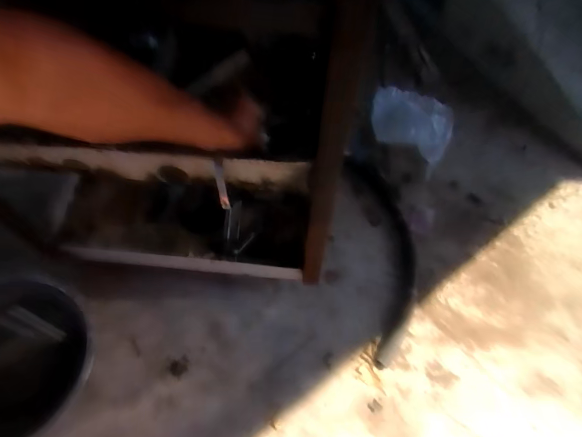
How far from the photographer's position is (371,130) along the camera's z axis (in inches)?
48.97

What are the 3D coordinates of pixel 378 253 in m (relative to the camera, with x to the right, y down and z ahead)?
(0.234, 0.094, 1.055)

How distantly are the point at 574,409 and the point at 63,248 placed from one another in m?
1.215

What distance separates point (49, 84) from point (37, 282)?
79.4 cm

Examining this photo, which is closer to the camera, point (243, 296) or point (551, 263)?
point (243, 296)

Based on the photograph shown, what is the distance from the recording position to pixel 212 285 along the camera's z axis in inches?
38.40

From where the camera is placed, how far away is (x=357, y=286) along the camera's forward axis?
39.54 inches

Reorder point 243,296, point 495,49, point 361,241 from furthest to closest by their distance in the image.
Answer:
point 495,49 > point 361,241 > point 243,296

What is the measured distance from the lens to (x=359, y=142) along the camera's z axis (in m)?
1.235

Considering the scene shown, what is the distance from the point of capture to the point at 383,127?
1.247 m

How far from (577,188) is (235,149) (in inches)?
46.88

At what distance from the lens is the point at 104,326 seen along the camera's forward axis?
35.89 inches

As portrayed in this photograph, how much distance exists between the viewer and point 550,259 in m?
1.084

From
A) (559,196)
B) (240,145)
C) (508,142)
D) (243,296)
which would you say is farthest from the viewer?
(508,142)

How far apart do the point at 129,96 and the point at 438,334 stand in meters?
0.891

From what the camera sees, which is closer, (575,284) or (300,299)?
(300,299)

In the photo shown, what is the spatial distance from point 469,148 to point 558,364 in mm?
672

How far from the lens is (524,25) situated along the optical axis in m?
1.425

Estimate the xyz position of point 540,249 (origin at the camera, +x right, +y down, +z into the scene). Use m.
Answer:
(0.694, 0.086, 1.099)

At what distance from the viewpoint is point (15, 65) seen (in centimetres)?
24.4

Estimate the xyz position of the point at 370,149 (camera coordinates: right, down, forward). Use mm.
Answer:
(249, -215, 1231)

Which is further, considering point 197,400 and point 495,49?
point 495,49

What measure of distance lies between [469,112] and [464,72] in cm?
25.5
